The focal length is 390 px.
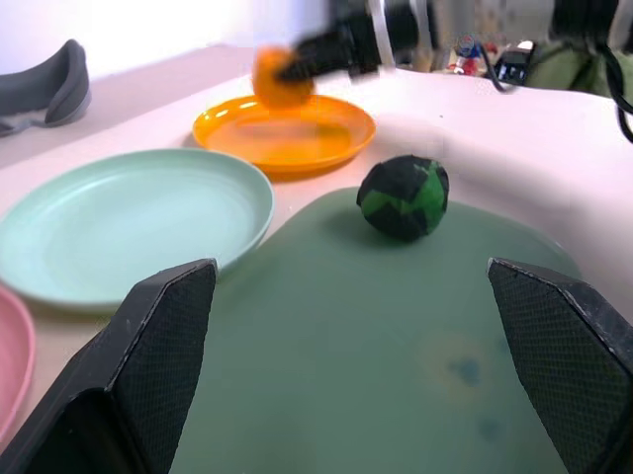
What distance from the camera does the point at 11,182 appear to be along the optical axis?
0.36 metres

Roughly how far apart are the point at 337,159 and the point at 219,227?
13.4 centimetres

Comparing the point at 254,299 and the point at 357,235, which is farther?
the point at 357,235

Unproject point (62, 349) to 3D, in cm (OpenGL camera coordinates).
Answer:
(-13.8, -6.0, -20.9)

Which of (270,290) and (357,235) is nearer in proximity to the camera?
(270,290)

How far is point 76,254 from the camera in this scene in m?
0.27

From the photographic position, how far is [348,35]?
12.88 inches

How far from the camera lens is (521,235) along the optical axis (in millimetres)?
293

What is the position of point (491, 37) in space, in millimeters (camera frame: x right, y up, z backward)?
(136, 157, -300)

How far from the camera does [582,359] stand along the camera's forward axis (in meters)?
0.07

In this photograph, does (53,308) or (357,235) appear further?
(357,235)

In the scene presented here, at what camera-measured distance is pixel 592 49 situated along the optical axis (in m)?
0.28

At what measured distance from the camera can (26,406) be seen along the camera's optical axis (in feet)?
0.59

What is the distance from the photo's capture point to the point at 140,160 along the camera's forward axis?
1.149 feet

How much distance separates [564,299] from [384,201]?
0.20 meters

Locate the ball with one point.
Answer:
[405, 196]

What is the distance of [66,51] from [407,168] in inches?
18.61

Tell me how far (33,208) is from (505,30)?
1.262 feet
